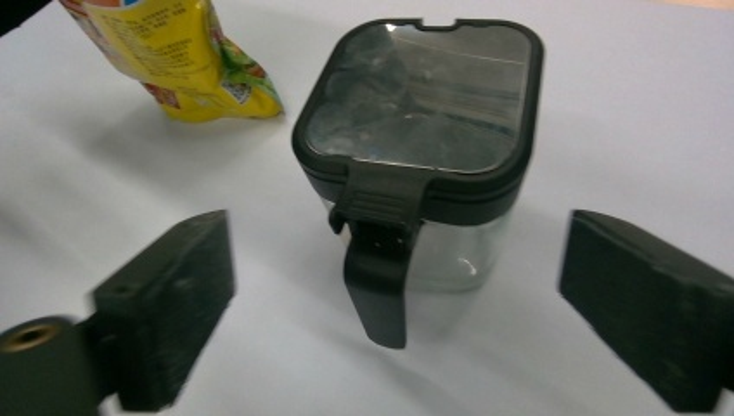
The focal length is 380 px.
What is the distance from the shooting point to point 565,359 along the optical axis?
0.15m

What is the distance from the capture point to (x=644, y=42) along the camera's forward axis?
230 millimetres

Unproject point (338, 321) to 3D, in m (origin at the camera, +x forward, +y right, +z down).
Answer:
(0.174, -0.013, 0.053)

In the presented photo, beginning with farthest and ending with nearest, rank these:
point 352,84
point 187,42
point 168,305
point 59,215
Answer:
point 59,215 > point 187,42 > point 352,84 > point 168,305

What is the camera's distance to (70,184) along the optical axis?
0.26m

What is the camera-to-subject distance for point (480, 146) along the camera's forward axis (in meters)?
0.11

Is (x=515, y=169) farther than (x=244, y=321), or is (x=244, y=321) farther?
(x=244, y=321)

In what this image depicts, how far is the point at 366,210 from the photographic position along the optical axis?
0.330ft

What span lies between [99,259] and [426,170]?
0.21 m

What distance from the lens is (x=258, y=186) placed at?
0.741 ft

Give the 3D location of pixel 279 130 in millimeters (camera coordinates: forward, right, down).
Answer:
(248, -57, -50)

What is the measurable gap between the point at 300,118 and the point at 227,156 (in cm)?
13.8

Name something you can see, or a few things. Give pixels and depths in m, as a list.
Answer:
- jar (424, 130): 0.114 m

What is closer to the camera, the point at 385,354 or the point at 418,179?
the point at 418,179

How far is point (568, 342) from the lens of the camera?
152 mm

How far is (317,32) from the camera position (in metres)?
0.30

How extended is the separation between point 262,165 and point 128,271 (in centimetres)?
17.3

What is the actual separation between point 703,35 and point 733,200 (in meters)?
0.12
